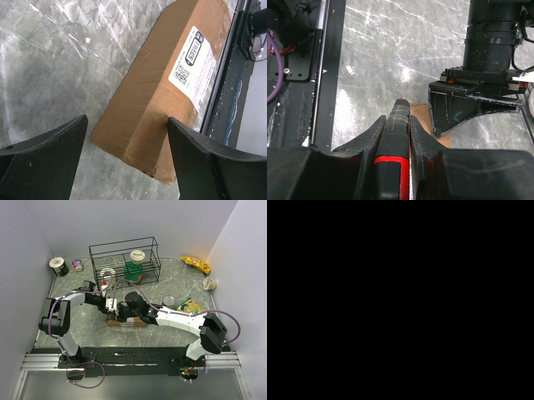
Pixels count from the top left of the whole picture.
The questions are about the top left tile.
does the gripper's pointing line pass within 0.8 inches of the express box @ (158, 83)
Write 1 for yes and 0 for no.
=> 0
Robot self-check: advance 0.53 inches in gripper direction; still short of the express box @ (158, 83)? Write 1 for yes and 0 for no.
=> 1
